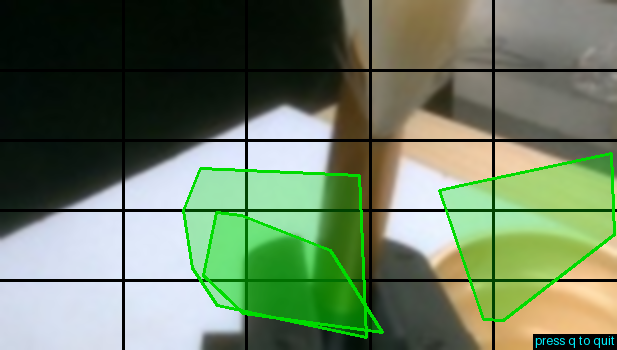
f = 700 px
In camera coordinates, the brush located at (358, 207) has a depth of 3.4 inches.
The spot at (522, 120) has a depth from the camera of 83.4 inches.
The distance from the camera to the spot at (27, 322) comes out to 17.1 inches.
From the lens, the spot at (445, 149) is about 23.9 inches away.
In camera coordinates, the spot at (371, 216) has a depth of 3.4 inches.
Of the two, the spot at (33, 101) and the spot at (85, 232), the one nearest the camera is the spot at (85, 232).
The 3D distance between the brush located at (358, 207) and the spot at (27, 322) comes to 15.9 inches.
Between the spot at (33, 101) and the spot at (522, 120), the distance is 58.3 inches.
